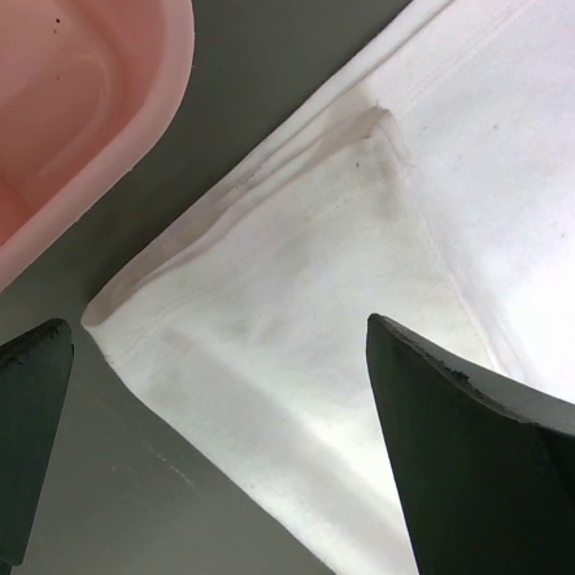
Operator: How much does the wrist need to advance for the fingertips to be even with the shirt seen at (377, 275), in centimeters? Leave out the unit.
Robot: 3.8
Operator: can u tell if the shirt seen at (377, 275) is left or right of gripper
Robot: right
